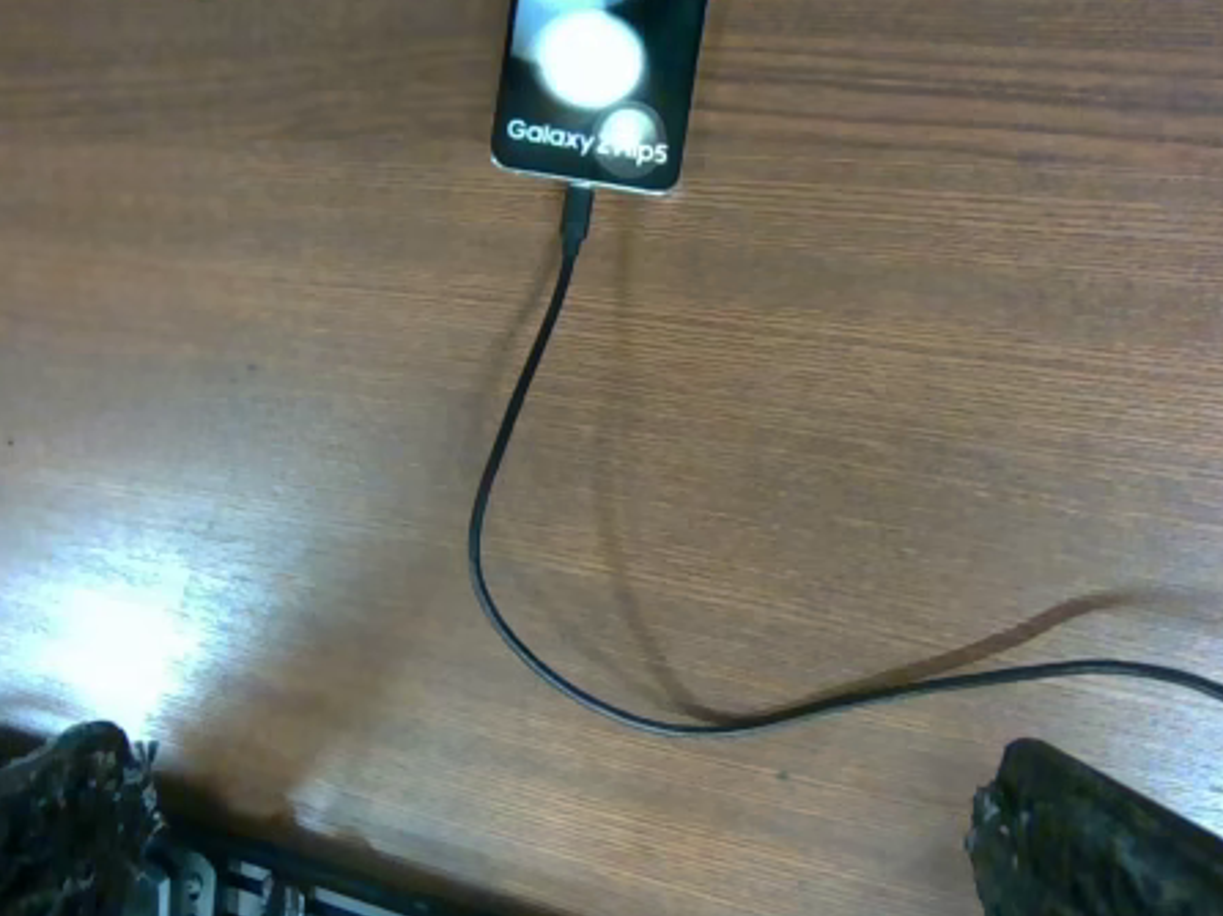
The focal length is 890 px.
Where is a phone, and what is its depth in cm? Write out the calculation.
Location: (599, 67)
Edges: (505, 51), (695, 79)
Span in the image = sqrt((695 - 505)^2 + (79 - 51)^2) = 192 px
Physical span ≈ 7.7 cm
Depth = focal length * physical span / span in the image = 890 * 7.7 / 192 = 35.7 cm
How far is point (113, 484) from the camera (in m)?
0.431
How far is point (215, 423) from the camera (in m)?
0.410
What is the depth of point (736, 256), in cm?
33.1
